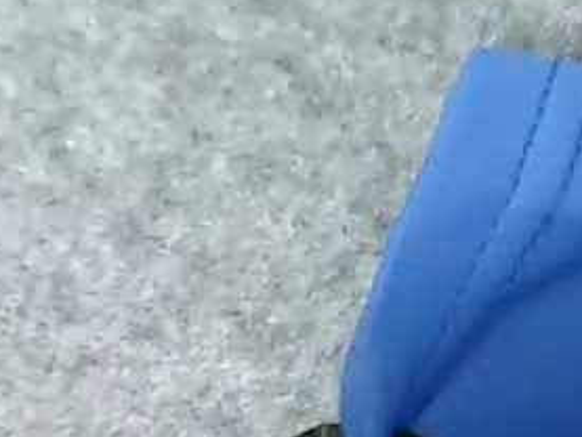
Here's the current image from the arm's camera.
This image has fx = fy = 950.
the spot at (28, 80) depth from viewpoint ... 5.3 inches.
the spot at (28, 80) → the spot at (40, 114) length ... 0.2 inches.
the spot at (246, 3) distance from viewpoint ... 5.2 inches.
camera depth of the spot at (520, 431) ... 5.4 inches.
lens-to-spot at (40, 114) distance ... 5.4 inches.
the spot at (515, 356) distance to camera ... 5.4 inches.
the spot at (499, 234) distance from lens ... 5.0 inches.
